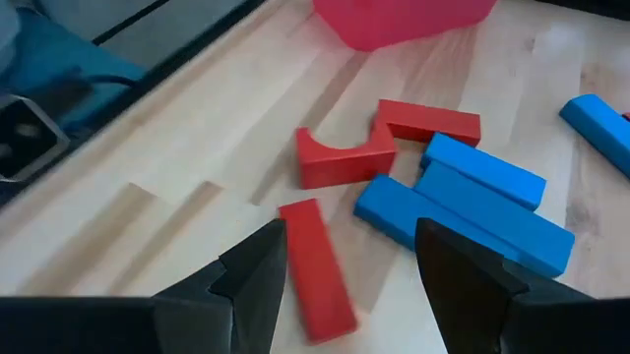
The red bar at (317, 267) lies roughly 6 cm from the fingertips.
